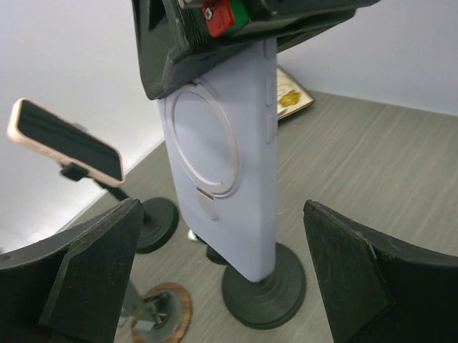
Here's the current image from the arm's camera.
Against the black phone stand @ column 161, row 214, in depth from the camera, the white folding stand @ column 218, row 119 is closer.
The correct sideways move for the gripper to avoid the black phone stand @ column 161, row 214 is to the right.
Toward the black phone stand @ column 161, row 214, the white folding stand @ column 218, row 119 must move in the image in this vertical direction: down.
